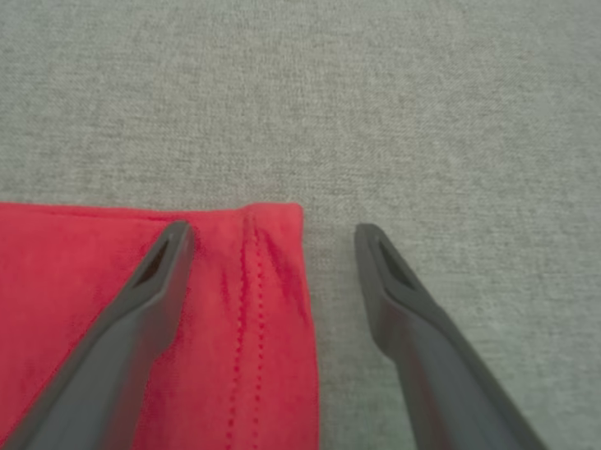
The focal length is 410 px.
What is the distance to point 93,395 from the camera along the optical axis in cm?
6.1

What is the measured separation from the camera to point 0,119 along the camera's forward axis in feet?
0.37

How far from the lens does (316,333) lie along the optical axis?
98mm

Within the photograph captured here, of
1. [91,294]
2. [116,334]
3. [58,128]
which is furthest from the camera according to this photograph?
[58,128]

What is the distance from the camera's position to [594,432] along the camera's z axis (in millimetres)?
100

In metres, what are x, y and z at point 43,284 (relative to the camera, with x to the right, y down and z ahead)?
(-0.060, 0.014, 0.089)

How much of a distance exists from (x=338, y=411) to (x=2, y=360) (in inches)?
2.85

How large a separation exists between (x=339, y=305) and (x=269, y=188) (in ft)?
0.12

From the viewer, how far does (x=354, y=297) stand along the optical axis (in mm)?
104

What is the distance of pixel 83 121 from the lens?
0.12 meters

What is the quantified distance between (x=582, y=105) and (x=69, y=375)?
7.38 inches

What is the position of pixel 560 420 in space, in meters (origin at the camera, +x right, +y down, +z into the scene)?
(0.059, 0.045, 0.100)

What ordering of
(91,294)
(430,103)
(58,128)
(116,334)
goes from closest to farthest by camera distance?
(116,334) → (91,294) → (58,128) → (430,103)

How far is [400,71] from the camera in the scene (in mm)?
154

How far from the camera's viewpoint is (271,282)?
0.10 m

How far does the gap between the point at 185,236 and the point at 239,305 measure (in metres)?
0.02

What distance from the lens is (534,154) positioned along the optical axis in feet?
0.47

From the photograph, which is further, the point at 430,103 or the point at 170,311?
the point at 430,103

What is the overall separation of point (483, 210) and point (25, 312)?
124mm

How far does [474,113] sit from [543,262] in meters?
0.06

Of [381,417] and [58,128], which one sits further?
[58,128]

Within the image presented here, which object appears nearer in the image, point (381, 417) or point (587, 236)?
point (381, 417)

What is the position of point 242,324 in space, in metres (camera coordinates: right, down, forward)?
(-0.013, 0.023, 0.093)
